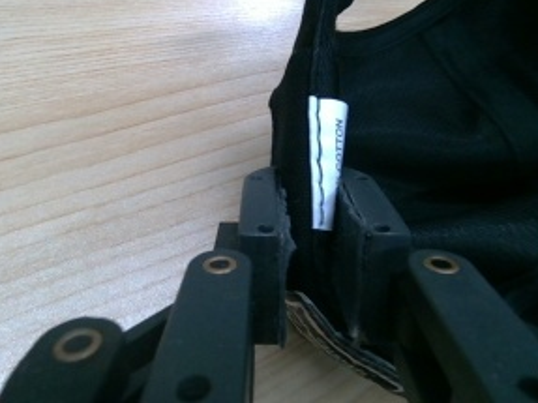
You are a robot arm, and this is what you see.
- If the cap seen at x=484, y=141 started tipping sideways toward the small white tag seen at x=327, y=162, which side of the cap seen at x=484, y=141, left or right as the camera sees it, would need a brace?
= left
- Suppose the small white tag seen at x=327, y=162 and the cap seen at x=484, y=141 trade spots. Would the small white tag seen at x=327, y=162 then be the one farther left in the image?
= no
